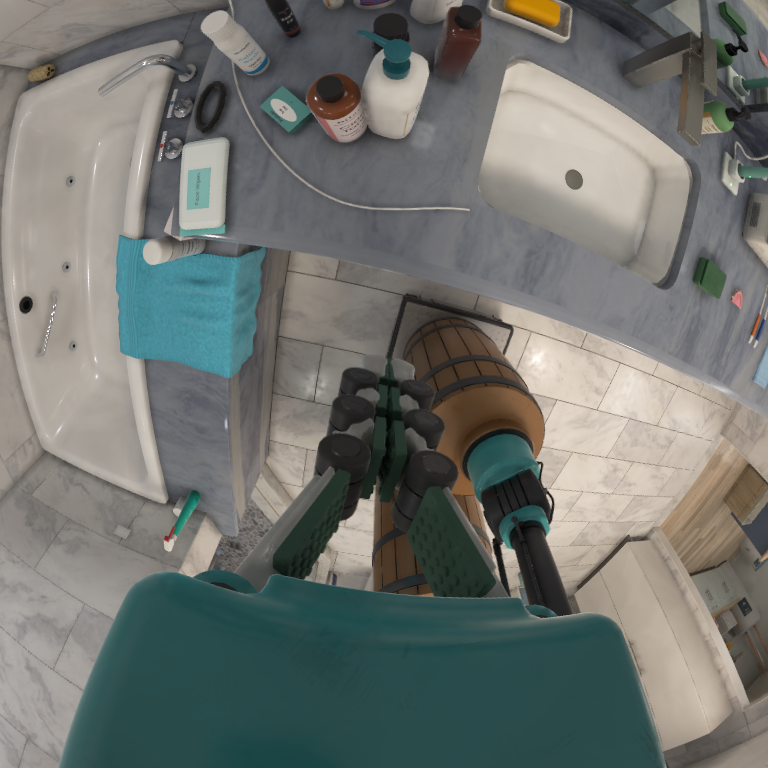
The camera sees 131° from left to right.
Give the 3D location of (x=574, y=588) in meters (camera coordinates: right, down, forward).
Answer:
(1.982, 2.128, 2.657)

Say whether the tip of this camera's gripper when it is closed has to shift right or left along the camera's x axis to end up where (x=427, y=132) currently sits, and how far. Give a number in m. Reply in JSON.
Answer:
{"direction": "right", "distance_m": 0.068}

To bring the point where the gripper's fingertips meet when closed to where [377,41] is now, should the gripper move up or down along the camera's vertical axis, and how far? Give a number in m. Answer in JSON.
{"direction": "up", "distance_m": 0.332}

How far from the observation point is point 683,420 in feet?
5.563

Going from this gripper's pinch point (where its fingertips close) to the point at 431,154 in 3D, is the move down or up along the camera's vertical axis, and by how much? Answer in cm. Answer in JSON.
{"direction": "up", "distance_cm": 36.3}

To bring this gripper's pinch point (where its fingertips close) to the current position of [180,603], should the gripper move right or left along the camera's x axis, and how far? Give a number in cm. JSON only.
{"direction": "left", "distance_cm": 2.5}

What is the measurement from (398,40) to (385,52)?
0.020 metres

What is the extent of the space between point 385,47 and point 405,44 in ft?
0.064

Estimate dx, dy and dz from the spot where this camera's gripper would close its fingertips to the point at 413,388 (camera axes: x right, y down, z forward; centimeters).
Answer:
(1.2, -0.3, -1.7)

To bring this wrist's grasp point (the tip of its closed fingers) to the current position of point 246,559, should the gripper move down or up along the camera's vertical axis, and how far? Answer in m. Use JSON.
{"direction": "down", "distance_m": 0.032}

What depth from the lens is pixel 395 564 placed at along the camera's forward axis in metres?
0.811

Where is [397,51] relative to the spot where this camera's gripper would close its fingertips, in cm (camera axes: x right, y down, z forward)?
(1.3, -31.8, 5.7)

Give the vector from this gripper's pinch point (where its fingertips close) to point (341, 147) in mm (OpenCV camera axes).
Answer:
(-66, -375, 285)

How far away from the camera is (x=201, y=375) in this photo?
36.33 inches

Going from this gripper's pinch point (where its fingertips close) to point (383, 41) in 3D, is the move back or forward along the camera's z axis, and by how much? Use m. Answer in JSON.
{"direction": "forward", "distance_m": 0.051}

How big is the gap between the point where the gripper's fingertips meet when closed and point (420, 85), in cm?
36.3

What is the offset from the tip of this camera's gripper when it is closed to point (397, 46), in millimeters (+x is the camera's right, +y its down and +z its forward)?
(13, -323, 54)

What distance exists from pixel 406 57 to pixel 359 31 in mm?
59

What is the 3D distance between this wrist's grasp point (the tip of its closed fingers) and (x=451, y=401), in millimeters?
643

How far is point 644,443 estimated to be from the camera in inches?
69.83
